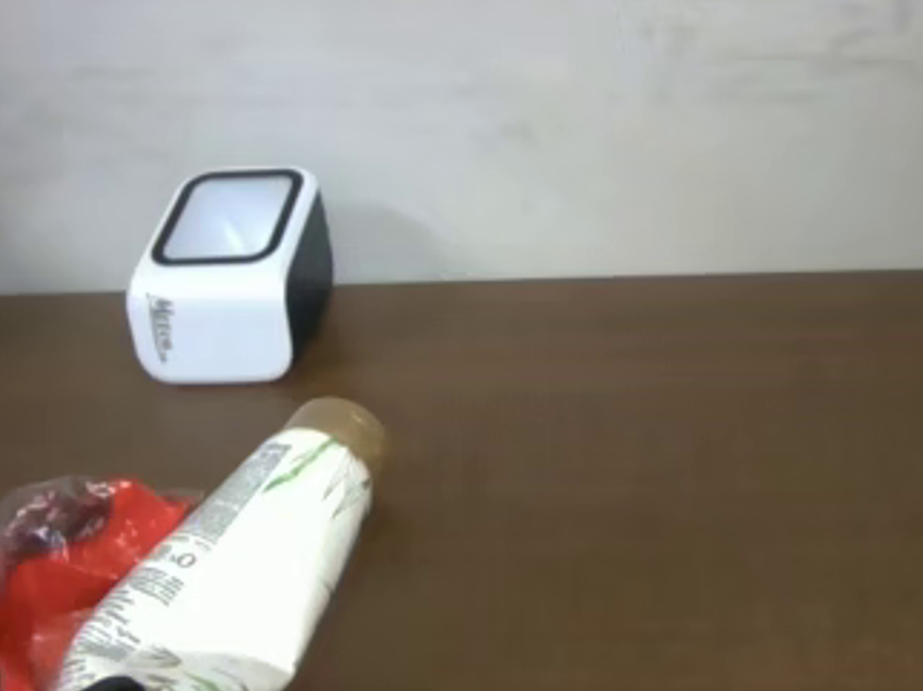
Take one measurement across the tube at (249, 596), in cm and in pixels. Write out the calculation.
True size: about 6.1 cm
Edges: (181, 528), (302, 649)
Size in pixels = sqrt((302 - 181)^2 + (649 - 528)^2) = 171 px
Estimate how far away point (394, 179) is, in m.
0.608
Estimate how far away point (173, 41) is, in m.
0.570
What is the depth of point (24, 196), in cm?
62.7
